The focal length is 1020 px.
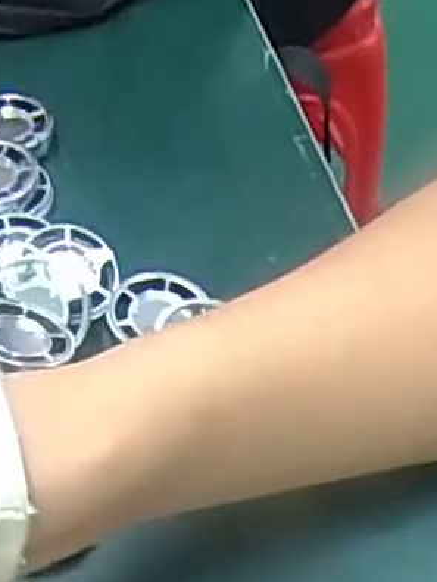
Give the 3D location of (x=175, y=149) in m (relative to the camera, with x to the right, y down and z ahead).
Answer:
(-0.019, -0.060, 0.449)

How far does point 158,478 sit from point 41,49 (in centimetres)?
32.0

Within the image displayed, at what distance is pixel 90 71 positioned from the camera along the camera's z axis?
1.628ft

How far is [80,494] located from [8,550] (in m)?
0.022

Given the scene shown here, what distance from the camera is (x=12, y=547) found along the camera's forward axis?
0.215 meters

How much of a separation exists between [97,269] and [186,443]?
0.152 m

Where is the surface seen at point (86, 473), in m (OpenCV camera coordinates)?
(-0.030, 0.042, 0.228)

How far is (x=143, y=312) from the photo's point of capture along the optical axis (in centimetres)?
38.0

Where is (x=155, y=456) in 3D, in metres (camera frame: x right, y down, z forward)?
(-0.015, 0.040, 0.244)

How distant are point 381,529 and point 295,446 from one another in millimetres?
69

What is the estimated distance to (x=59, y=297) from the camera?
382 mm

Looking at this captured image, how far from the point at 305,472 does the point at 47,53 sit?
0.962 feet

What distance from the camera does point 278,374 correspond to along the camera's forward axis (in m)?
0.270

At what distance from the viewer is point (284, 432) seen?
27.7 cm

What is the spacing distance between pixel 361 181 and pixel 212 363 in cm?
108.6

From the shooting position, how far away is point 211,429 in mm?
255

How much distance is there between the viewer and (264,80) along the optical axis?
0.482 meters

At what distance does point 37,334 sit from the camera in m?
0.353
